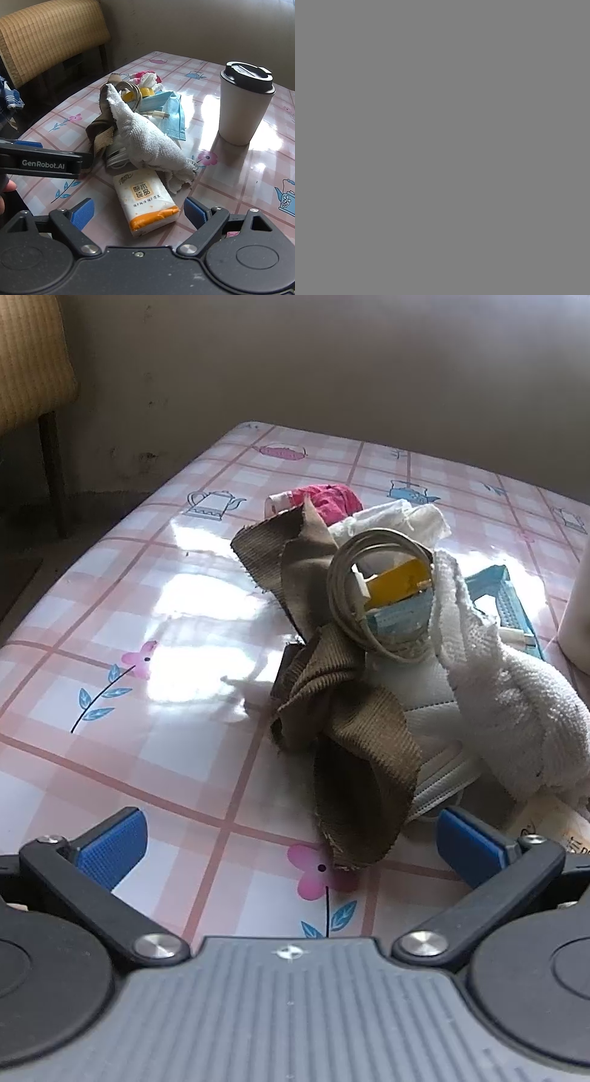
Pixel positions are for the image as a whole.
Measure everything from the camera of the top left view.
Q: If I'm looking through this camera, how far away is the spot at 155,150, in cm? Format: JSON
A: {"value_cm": 18.2}
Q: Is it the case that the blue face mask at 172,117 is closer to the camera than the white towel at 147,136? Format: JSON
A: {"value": false}
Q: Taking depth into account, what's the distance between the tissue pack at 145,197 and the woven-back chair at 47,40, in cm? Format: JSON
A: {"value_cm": 93.4}
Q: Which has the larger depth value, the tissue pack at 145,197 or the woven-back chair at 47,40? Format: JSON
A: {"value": "woven-back chair"}
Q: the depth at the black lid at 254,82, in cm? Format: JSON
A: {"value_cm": 16.2}
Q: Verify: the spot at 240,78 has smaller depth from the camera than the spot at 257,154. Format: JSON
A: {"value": true}
